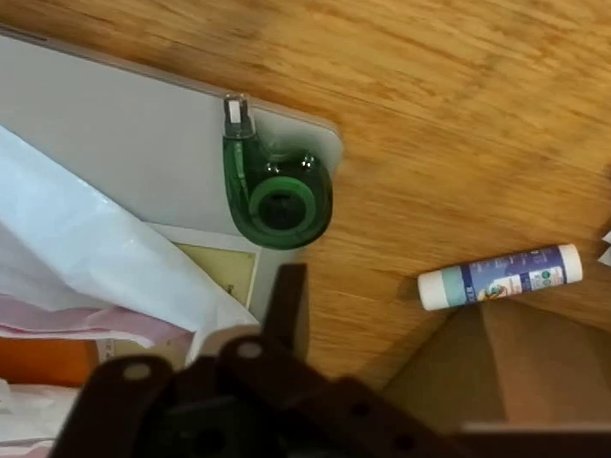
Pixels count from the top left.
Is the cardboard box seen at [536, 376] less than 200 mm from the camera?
no

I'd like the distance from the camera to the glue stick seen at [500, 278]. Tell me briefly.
It's 358 mm away.

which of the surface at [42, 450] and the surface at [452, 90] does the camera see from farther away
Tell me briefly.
The surface at [42, 450] is the farther one.

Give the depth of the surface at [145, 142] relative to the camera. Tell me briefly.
Looks like 306 mm.

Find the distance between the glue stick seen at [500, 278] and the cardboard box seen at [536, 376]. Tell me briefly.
I get 60 mm.

